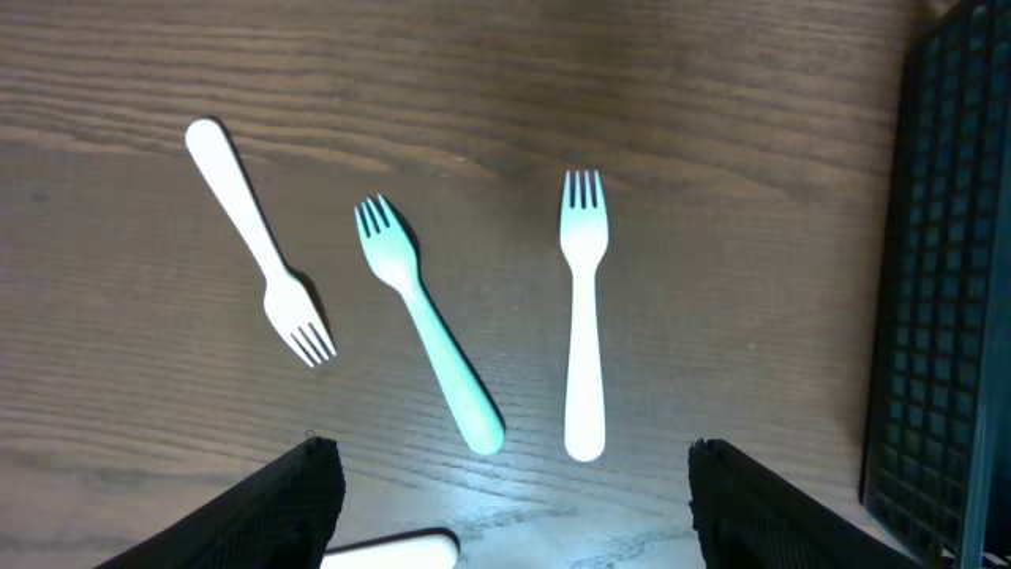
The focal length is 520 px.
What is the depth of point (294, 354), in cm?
29.8
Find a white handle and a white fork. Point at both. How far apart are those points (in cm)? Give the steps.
White handle: at (215, 158), depth ~ 29.9 cm
White fork: at (585, 207), depth ~ 28.0 cm
Offset in the image plane ~ 21.6 cm
Depth offset = 29.9 - 28.0 = 1.9 cm
Straight-line distance = sqrt(offset in the image plane**2 + depth offset**2) = sqrt(21.6**2 + 1.9**2) = 21.7 cm
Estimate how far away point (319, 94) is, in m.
0.30
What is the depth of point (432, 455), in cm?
29.2
